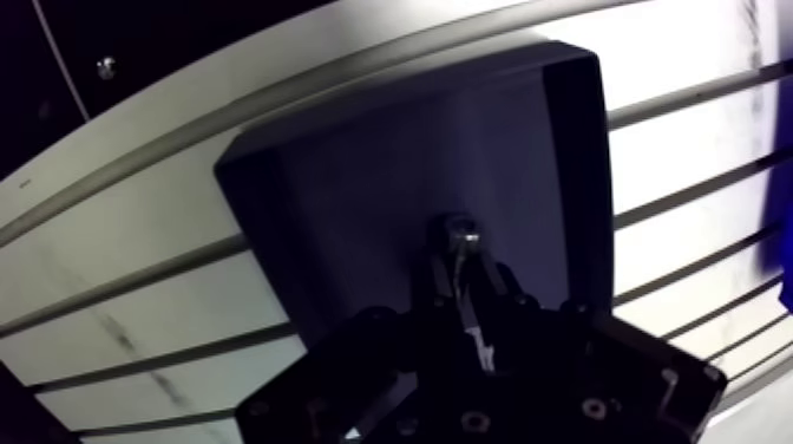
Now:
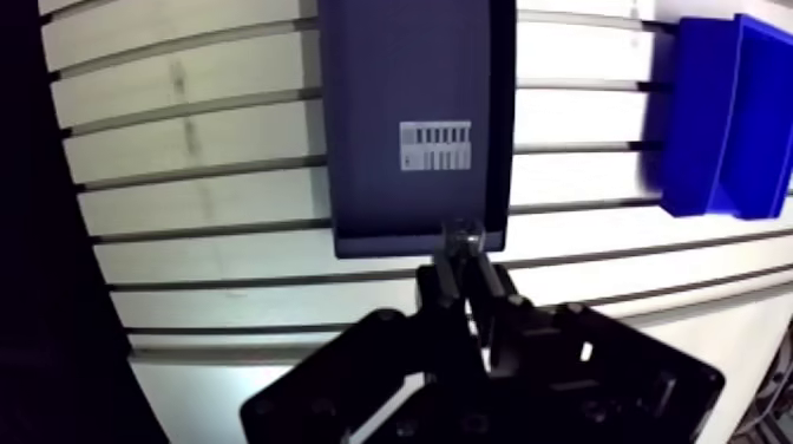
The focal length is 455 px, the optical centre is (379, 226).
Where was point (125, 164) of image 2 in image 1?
[113, 415]
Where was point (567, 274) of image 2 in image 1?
hidden
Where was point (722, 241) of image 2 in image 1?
out of view
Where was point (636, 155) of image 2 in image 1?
[753, 247]
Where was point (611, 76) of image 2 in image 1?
[729, 166]
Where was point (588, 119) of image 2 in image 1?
[698, 235]
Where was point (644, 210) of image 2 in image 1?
[758, 298]
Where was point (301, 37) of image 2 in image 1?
[252, 259]
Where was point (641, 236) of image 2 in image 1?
[752, 324]
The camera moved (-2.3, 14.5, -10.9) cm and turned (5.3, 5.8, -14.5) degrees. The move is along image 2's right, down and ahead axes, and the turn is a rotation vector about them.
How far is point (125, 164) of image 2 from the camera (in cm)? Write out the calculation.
Match in image 1: (113, 415)
Lens distortion: too large to triangulate
Estimated depth ~ 32.0 cm
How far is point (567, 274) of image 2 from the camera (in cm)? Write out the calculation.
Match in image 1: hidden, so can't triangulate
Estimated depth ~ 37.4 cm
